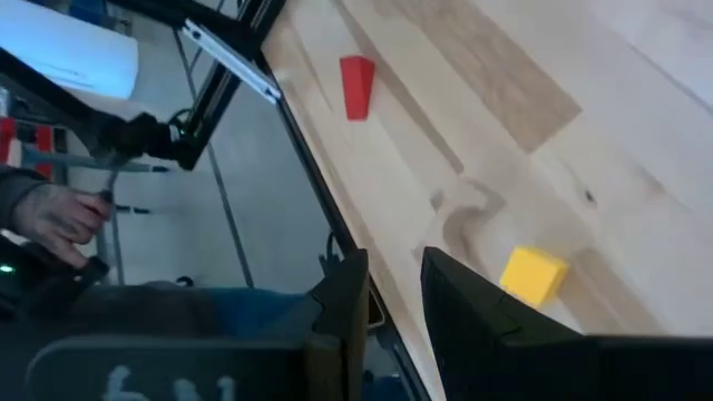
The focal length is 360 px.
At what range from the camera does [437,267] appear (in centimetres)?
9.0

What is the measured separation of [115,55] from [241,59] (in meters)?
3.831

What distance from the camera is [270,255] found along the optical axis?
2.062 metres

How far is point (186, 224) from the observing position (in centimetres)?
293.7

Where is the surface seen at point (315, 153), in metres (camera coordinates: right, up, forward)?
(-0.053, 0.060, 0.443)

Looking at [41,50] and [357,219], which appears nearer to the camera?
[357,219]

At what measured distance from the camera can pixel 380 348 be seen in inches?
13.59

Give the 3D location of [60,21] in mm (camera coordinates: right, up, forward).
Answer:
(-2646, 1601, 3182)

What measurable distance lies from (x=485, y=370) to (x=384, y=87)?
1.117 ft

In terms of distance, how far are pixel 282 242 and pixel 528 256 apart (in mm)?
1826

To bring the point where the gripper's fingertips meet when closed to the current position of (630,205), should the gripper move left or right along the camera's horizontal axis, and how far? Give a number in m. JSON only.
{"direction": "right", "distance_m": 0.157}

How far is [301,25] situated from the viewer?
480 millimetres

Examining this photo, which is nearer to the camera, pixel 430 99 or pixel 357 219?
pixel 430 99

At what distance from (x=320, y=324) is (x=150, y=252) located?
3955mm

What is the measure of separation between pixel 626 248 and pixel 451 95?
176mm

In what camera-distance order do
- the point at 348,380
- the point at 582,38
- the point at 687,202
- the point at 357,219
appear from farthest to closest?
the point at 357,219 → the point at 582,38 → the point at 687,202 → the point at 348,380

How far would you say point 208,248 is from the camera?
8.665 feet

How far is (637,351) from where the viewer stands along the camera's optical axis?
0.035m

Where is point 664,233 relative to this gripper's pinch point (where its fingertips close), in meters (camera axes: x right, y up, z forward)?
(0.169, 0.000, 0.102)

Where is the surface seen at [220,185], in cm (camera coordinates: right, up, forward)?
(-98.6, 12.2, 255.8)

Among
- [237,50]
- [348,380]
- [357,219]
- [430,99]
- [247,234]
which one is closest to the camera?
[348,380]

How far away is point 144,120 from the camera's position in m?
0.623

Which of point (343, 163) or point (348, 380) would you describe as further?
point (343, 163)

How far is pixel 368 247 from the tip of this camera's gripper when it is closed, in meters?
0.268

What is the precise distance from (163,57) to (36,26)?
1.024 m

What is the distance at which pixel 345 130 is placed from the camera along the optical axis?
40.8cm

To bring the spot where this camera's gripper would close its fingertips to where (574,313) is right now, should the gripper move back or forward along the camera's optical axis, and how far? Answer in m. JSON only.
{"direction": "forward", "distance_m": 0.132}
